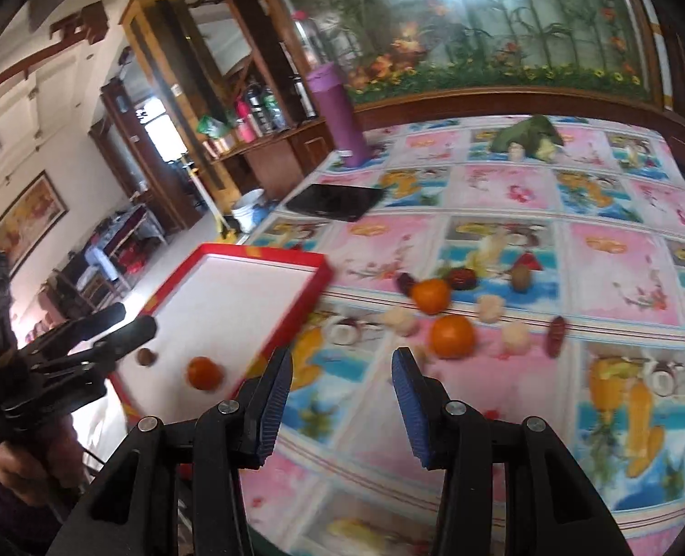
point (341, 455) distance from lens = 163 mm
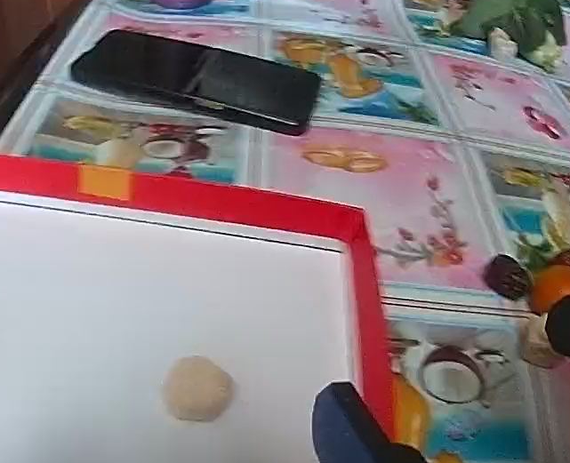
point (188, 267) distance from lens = 244 mm
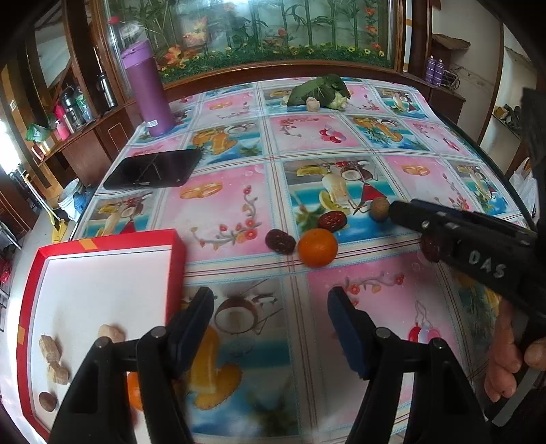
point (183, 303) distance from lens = 157 mm
